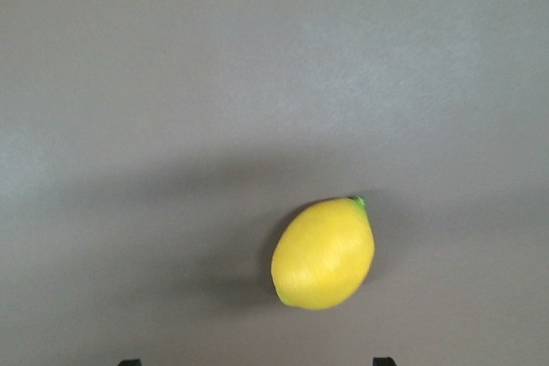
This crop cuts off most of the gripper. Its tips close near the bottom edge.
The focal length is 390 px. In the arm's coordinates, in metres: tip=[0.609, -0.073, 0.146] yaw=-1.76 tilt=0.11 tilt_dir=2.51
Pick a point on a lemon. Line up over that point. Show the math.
Lemon: pixel (323, 255)
Where the gripper would land: (273, 281)
Offset right in the image ≈ 0.032 m
Offset up in the image ≈ 0.020 m
Image right, in the arm's axes = (cos(yaw), sin(yaw)) = (cos(-1.76), sin(-1.76)) = (-0.188, -0.982)
Image up, in the arm's axes = (-sin(yaw), cos(yaw)) = (0.982, -0.188)
Move = offset right × image right + offset up × image up = 0.032 × (-0.188, -0.982) + 0.020 × (0.982, -0.188) = (0.014, -0.035) m
New position = tip + move = (0.609, -0.073) + (0.014, -0.035) = (0.623, -0.108) m
Distance to move = √(0.014² + (-0.035)²) = 0.038 m
Lined up to begin with (within 0.02 m)? 0.038 ≥ 0.02, so no
